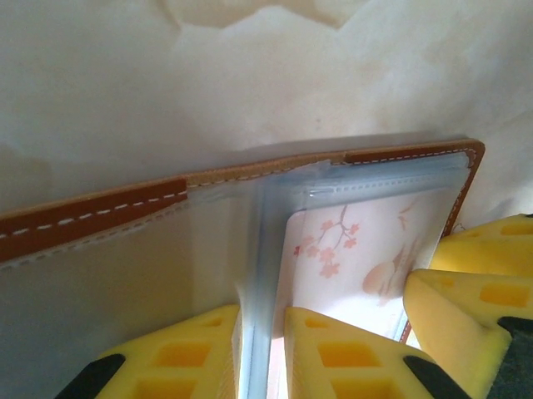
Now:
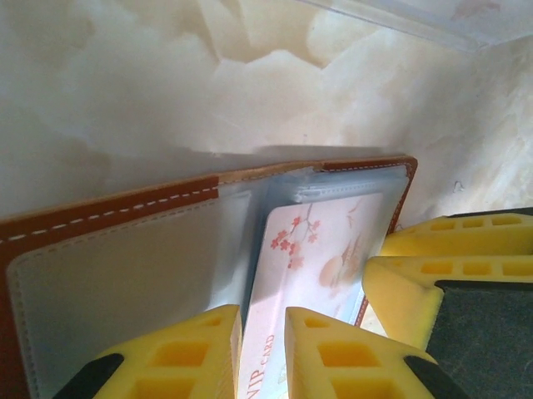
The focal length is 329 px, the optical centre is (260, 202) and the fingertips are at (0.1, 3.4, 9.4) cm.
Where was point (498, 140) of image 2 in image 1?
out of view
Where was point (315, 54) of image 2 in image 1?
[325, 8]
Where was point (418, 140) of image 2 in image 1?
[487, 117]
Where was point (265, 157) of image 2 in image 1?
[259, 151]
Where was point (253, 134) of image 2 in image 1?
[241, 123]
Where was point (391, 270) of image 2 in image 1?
[438, 292]
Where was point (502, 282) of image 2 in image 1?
out of view
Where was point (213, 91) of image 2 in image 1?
[176, 71]
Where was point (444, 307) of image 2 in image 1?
[511, 357]
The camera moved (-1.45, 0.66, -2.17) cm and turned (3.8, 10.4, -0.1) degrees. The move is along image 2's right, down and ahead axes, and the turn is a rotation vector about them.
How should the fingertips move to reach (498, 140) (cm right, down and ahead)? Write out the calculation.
Match in image 1: out of view, so can't triangulate
Depth ≈ 19.2 cm
Right of the camera ≈ 14.1 cm
Down from the camera ≈ -3.7 cm
Offset = (right, down, depth) - fingertips = (14.1, -3.7, 19.2) - (0.1, 3.4, 9.4) = (14.0, -7.1, 9.8) cm
Between the fingers? no
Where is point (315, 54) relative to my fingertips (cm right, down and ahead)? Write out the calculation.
Match in image 1: (325, 8)
Lens distortion: small
With the camera's turn undone = (325, 8) rotated by (-3.8, -10.4, 0.1) degrees = (264, 40)
Parallax in x = 264 - 315 = -51 px
Pixels from centre = 264 - 260 = 4 px
Depth = (focal length × move right - pixels from centre × move ahead) / parallax = (329 × (-1.45) - 4 × (-2.17)) / (-51) = (-477.05 - (-8.68)) / (-51) = -468.37 / (-51) = 9.2 cm
Right of the camera = (x - centre x) × depth / focal length = (315 - 260) × 9.2 / 329 = 1.5 cm
Down from the camera = (y - centre y) × depth / focal length = (54 - 202) × 9.2 / 329 = -4.1 cm
Offset = (right, down, depth) - fingertips = (1.5, -4.1, 9.2) - (0.1, 3.4, 9.4) = (1.4, -7.5, -0.2) cm
Between the fingers? no
